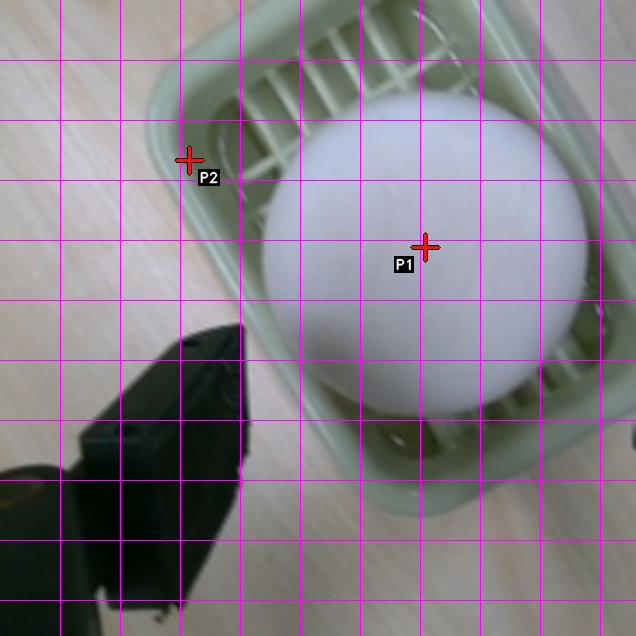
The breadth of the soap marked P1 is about 0.063 m.
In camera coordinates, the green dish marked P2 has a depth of 0.131 m.
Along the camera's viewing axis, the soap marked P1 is 0.108 m out.
